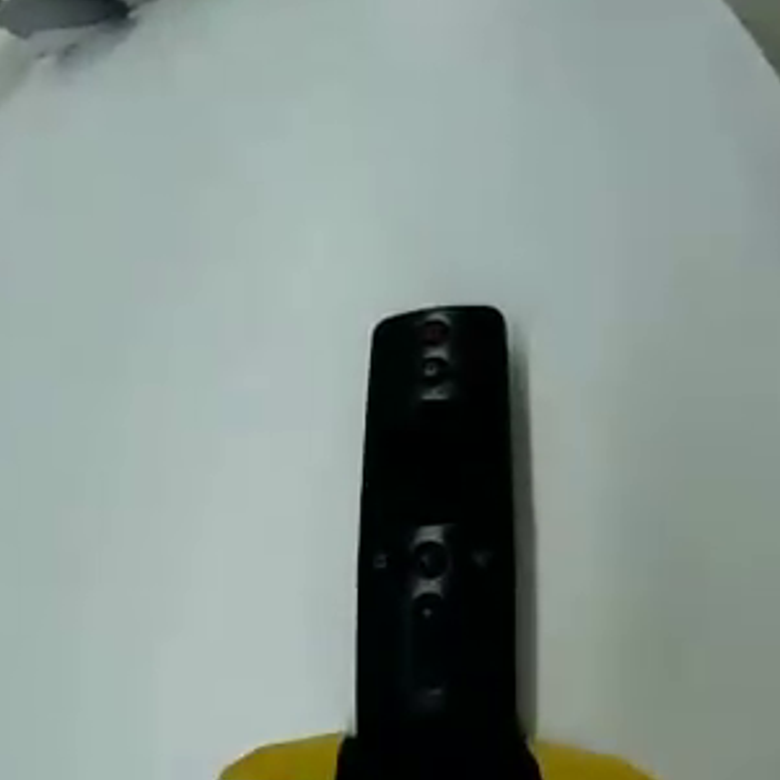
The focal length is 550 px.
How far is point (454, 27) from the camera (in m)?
0.216
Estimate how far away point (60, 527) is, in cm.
14.5
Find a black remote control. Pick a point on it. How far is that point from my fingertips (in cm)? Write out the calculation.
Where the fingertips would meet: pixel (437, 679), depth ≈ 12.4 cm
Black remote control: pixel (434, 752), depth ≈ 10.4 cm
Forward = object depth - fingertip depth = 10.4 - 12.4 = -2.0 cm
Right of the fingertips ≈ 0.0 cm
Down from the fingertips ≈ 0.9 cm
Straight-line distance = √(forward² + right² + down²) = √((-2.0)² + 0.0² + 0.9²) = 2.2 cm
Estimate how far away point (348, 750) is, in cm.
10.0
